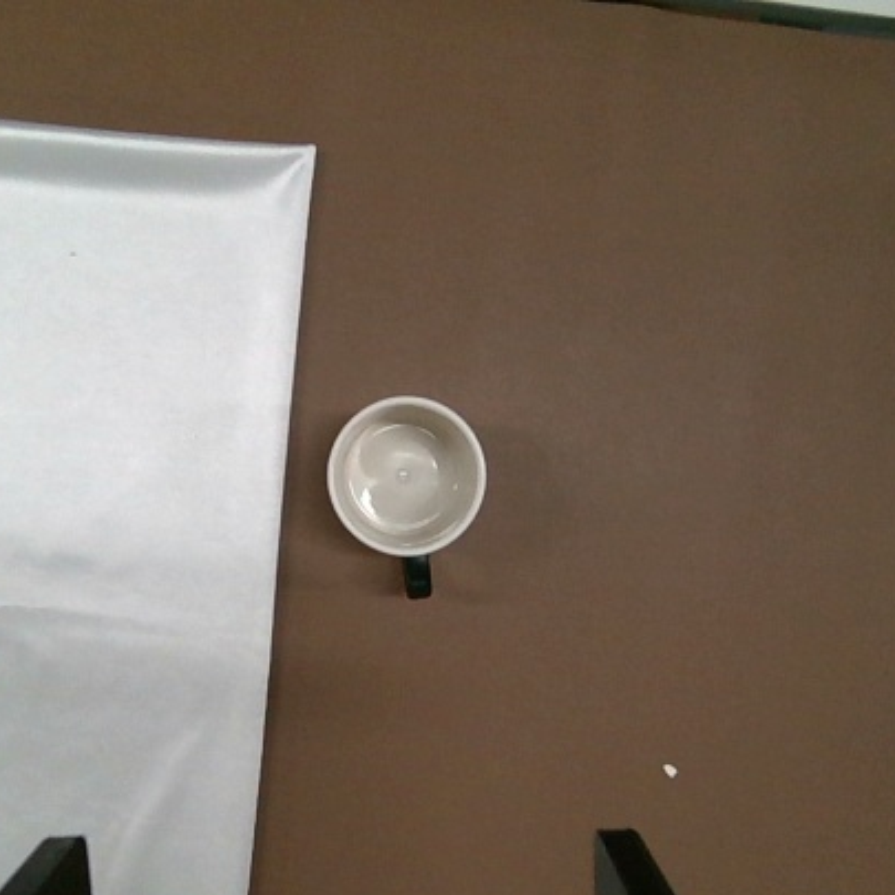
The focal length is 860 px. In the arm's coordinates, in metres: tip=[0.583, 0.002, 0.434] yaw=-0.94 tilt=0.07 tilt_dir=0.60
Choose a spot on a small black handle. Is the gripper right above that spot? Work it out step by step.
Small black handle: at (412, 564)
Spot straight below the gripper: (379, 587)
Error right in the picture ≈ 0.024 m
Error up in the picture ≈ 0.019 m
Picture right, in the arm's axes = (cos(yaw), sin(yaw)) = (cos(-0.94), sin(-0.94)) = (0.590, -0.808)
Picture up, in the arm's axes = (-sin(yaw), cos(yaw)) = (0.808, 0.590)
Move = error right × picture right + error up × picture up = 0.024 × (0.590, -0.808) + 0.019 × (0.808, 0.590) = (0.030, -0.008) m
Target = tip + move = (0.583, 0.002) + (0.030, -0.008) = (0.613, -0.006) m
Length of the move = √(0.030² + (-0.008)²) = 0.031 m
Lined up (within 0.02 m)? 0.031 ≥ 0.02, so no
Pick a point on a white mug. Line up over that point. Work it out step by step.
White mug: at (407, 474)
Spot straight below the gripper: (379, 587)
Error right in the picture ≈ 0.021 m
Error up in the picture ≈ 0.080 m
Picture right, in the arm's axes = (cos(yaw), sin(yaw)) = (cos(-0.94), sin(-0.94)) = (0.590, -0.808)
Picture up, in the arm's axes = (-sin(yaw), cos(yaw)) = (0.808, 0.590)
Move = error right × picture right + error up × picture up = 0.021 × (0.590, -0.808) + 0.080 × (0.808, 0.590) = (0.077, 0.030) m
Target = tip + move = (0.583, 0.002) + (0.077, 0.030) = (0.660, 0.032) m
Length of the move = √(0.077² + 0.030²) = 0.083 m
Lined up before the move (within 0.02 m)? 0.083 ≥ 0.02, so no
